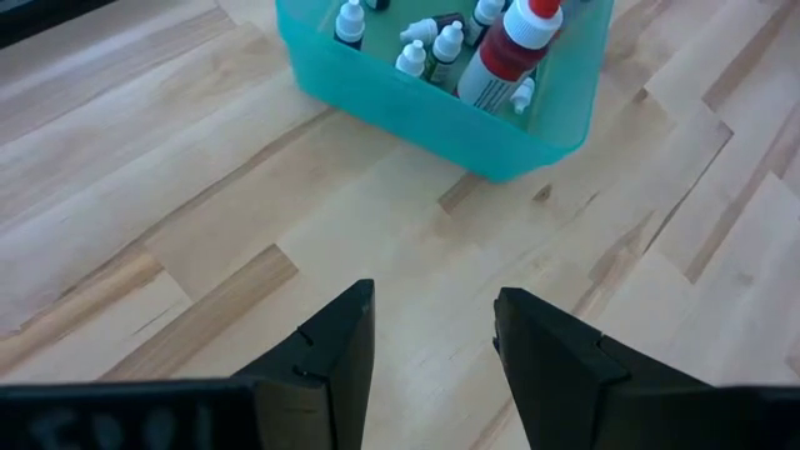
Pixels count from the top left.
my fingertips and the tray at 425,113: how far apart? 15.1 centimeters
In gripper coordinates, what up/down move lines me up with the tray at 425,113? up 3.8 centimeters
